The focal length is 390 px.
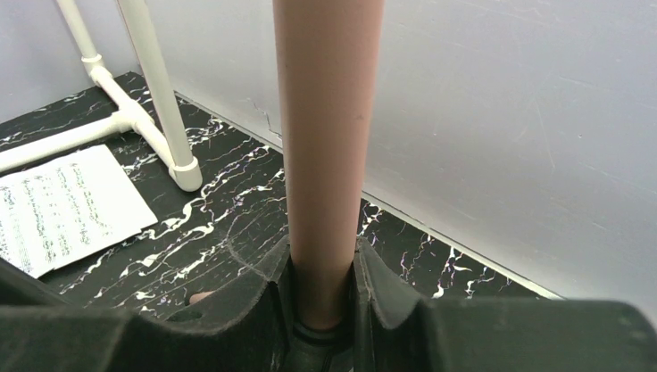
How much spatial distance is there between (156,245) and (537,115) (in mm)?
462

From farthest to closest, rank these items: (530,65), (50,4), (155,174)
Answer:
1. (50,4)
2. (155,174)
3. (530,65)

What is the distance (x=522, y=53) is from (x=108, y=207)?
1.744ft

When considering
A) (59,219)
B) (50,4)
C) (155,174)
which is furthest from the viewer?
(50,4)

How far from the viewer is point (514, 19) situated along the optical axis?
352 mm

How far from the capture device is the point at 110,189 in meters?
0.553

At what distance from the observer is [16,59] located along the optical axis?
662 millimetres

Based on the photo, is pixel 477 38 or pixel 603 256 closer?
pixel 477 38

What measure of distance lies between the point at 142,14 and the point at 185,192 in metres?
0.245

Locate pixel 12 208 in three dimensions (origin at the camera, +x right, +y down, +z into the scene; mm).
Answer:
(-417, 30, 521)

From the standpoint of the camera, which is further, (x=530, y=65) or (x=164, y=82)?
(x=164, y=82)

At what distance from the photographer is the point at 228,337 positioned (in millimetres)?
60

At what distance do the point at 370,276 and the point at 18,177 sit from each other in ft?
2.119

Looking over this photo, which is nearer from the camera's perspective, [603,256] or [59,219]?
[603,256]

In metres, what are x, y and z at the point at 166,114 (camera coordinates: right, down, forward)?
(-0.192, -0.085, 0.469)

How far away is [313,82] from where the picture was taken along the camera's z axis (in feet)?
0.226

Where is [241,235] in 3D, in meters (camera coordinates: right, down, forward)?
(-0.112, 0.064, 0.505)

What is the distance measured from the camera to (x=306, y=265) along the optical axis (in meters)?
0.105

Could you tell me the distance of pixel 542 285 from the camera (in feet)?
1.522

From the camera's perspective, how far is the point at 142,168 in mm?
591

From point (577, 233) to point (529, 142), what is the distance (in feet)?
0.390

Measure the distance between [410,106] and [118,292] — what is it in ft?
1.315

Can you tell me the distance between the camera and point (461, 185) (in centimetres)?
47.7
